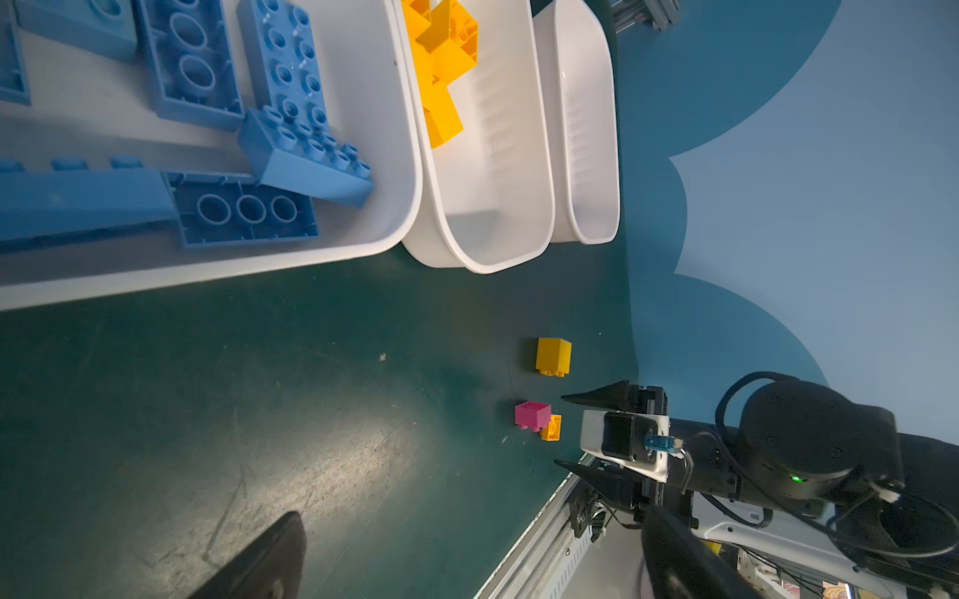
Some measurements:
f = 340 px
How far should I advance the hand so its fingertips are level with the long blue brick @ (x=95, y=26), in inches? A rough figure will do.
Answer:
4in
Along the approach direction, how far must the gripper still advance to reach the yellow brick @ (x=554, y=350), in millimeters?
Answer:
297mm
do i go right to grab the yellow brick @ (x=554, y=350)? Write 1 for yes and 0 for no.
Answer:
1
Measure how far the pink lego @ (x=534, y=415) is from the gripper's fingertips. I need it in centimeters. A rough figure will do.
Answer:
30cm
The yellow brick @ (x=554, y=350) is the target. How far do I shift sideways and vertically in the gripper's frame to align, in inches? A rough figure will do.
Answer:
Right by 4in, down by 5in
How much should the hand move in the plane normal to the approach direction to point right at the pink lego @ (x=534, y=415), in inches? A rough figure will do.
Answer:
Right by 3in, down by 7in
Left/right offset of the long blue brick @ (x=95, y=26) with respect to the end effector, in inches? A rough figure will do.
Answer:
Left by 6in
